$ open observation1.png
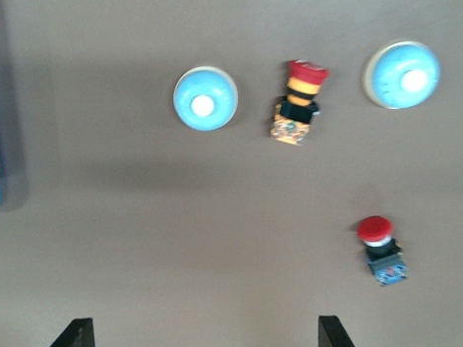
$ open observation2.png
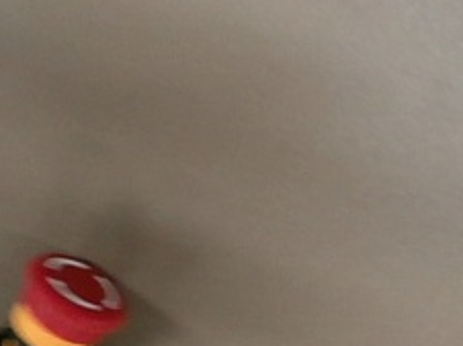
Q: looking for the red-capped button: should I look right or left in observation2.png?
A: left
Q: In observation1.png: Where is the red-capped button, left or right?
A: right
